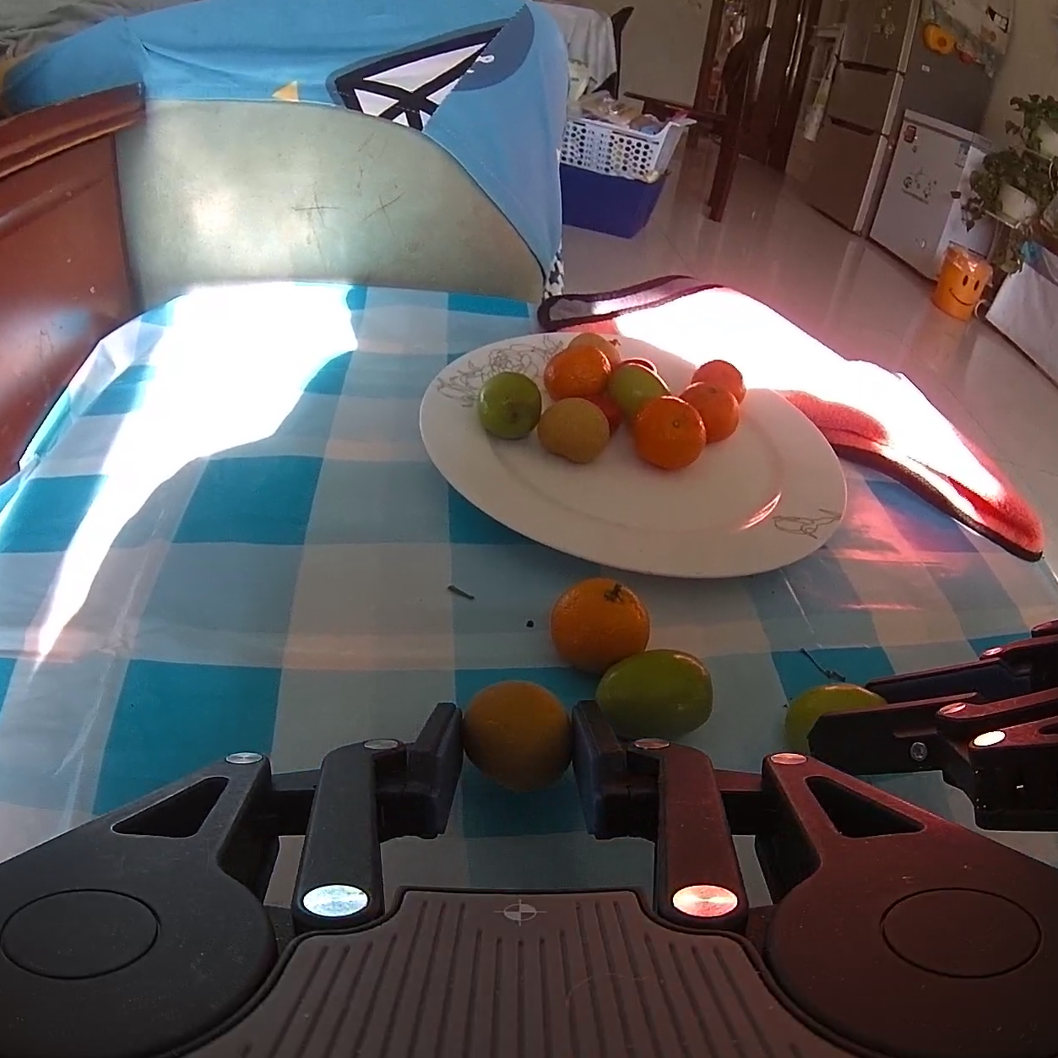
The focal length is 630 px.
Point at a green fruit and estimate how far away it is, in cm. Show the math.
Position in the image: (659, 692)
Endpoints: (596, 694), (712, 694)
Apparent span = 712 - 596 = 116 px
Physical span ~ 3.5 cm
Distance = focal length * physical span / apparent span = 630 * 3.5 / 116 = 19.0 cm
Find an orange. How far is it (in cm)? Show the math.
Position in the image: (598, 621)
Endpoints: (555, 647), (639, 601)
Apparent span = sqrt((639 - 555)**2 + (647 - 601)**2) = 96 px
Physical span ~ 3.0 cm
Distance = focal length * physical span / apparent span = 630 * 3.0 / 96 = 19.7 cm
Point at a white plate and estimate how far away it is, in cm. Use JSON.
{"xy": [757, 502], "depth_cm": 26.7}
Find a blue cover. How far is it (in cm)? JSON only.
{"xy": [467, 64], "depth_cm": 30.1}
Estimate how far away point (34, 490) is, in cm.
24.1
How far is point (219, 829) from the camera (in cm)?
7.0
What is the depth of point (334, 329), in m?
0.363
